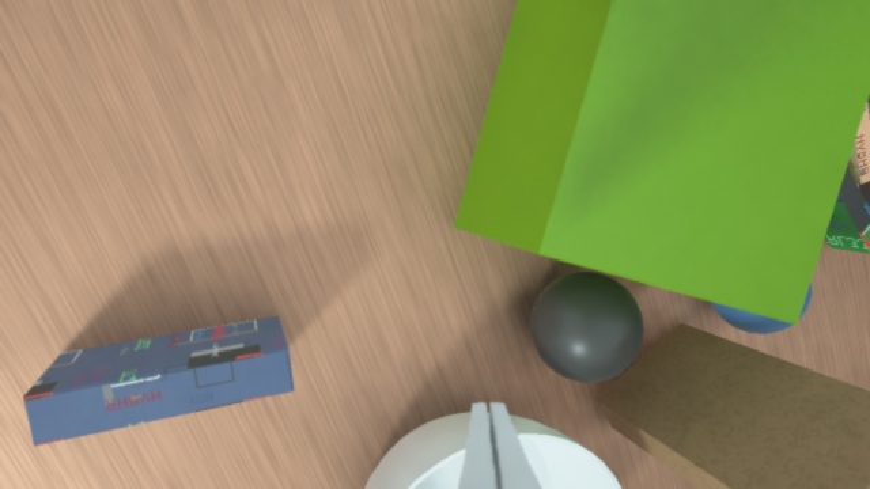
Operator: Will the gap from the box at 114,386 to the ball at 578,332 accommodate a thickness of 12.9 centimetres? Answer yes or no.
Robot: No.
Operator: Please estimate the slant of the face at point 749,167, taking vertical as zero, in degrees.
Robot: 90
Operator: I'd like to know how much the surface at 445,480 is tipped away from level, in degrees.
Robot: 0
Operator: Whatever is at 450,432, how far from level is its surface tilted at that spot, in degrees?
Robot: 80
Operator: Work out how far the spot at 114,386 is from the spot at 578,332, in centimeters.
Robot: 14.7
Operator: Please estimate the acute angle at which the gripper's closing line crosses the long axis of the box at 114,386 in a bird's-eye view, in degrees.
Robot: 5
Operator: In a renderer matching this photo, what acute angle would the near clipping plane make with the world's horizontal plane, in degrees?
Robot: 21
